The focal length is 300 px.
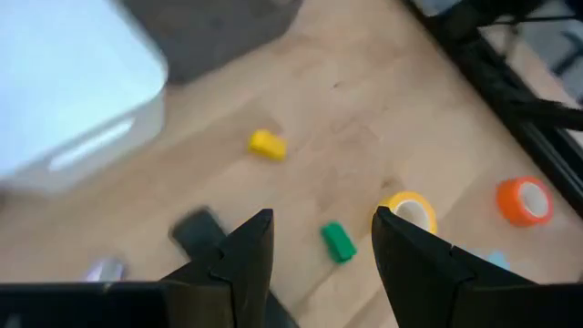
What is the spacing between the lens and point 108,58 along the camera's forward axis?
0.202m

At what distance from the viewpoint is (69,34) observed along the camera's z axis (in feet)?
0.654

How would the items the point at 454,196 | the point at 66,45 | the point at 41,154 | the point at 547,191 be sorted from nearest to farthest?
the point at 41,154 < the point at 66,45 < the point at 454,196 < the point at 547,191

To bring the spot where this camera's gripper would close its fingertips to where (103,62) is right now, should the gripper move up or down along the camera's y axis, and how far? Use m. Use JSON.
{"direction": "up", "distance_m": 0.091}

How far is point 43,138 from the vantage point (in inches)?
7.00

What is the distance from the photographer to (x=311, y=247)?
0.940 feet

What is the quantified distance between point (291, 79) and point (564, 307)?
1.059 feet

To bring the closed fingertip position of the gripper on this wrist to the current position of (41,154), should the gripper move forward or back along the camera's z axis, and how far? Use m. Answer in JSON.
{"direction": "forward", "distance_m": 0.066}

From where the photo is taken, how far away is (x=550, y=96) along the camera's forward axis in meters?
0.465

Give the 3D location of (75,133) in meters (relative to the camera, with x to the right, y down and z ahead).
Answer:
(-0.137, -0.021, 0.184)

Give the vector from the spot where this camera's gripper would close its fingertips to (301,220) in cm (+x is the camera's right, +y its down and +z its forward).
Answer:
(-0.3, 3.3, 18.1)

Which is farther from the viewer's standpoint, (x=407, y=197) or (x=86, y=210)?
(x=407, y=197)

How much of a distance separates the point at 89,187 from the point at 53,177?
0.138 feet

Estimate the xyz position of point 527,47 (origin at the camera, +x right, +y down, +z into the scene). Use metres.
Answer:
(0.393, -0.200, 0.489)

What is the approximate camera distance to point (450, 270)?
6.3 cm

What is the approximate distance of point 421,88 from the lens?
393mm

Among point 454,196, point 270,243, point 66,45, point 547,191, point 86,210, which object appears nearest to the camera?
point 270,243

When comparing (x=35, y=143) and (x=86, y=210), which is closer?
(x=35, y=143)

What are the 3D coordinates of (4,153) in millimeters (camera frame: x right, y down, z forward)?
(-168, -8, 170)

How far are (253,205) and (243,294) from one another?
0.217m

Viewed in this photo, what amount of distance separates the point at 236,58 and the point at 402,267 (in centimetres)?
29.7

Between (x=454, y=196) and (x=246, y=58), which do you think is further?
(x=454, y=196)

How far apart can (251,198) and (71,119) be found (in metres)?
0.153

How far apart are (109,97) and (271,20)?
0.704 ft

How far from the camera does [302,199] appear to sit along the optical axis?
0.298 metres

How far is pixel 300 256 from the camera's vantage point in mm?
280

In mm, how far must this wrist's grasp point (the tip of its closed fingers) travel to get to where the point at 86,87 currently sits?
183
